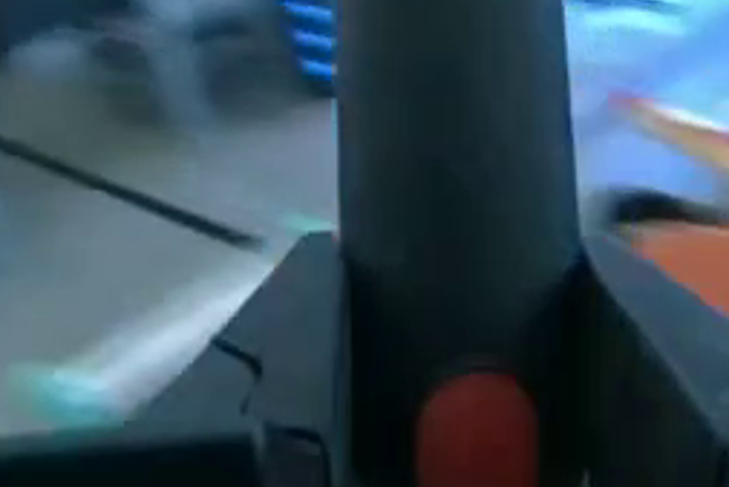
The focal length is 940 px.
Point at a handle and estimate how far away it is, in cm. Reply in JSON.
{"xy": [471, 453], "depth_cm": 8.9}
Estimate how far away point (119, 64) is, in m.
4.11
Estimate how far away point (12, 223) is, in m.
3.29
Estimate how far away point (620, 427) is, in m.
0.09
